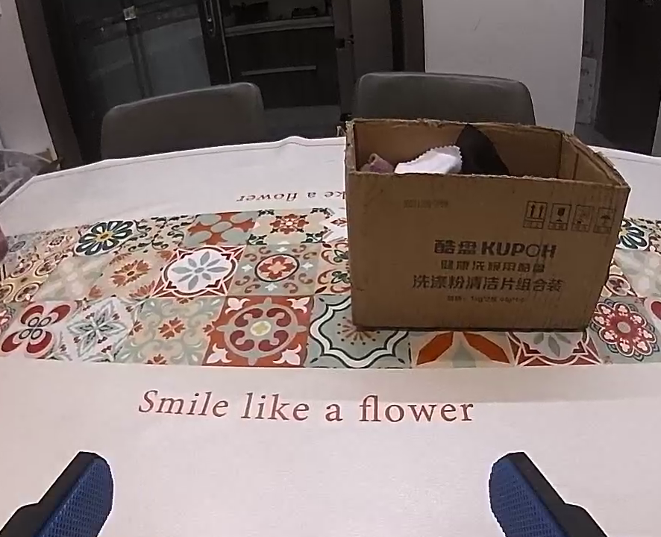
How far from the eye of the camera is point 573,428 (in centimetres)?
31.5

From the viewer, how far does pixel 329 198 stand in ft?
2.157

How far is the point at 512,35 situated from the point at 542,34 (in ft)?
0.384

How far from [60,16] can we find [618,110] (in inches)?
144.35

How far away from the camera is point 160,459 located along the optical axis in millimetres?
315

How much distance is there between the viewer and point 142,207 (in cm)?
68.9

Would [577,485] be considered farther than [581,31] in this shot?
No

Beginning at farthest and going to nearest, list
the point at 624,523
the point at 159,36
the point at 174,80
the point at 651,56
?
1. the point at 651,56
2. the point at 174,80
3. the point at 159,36
4. the point at 624,523

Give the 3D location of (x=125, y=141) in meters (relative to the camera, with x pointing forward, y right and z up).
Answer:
(0.918, -0.444, 0.293)

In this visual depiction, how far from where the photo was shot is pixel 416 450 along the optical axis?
314mm

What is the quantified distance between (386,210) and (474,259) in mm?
85

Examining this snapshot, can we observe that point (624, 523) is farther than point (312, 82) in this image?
No

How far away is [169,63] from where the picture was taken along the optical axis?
1.686m

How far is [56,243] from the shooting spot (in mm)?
628

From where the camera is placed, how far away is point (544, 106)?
1546mm

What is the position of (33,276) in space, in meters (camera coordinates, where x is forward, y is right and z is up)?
(0.558, -0.422, 0.001)

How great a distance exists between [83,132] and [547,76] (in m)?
1.980

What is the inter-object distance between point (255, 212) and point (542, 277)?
0.401 meters

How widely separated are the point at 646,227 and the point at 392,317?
46.2 cm

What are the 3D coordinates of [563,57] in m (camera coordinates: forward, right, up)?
(1.422, 0.865, 0.804)

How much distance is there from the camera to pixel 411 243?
362 millimetres

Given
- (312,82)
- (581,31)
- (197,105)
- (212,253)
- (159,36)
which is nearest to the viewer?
(212,253)

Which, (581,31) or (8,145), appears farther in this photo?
(8,145)
